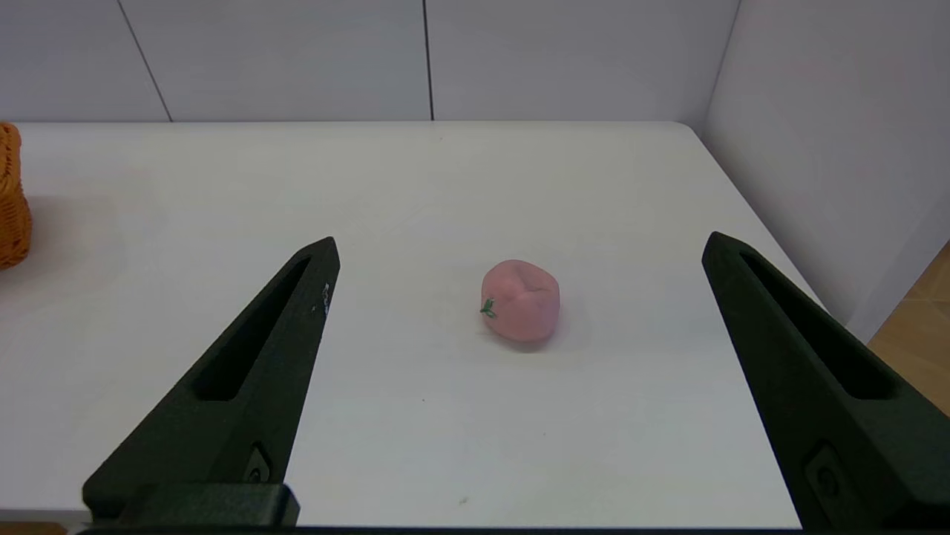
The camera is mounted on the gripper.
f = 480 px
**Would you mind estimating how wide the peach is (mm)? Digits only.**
53

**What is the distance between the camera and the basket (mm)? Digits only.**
400

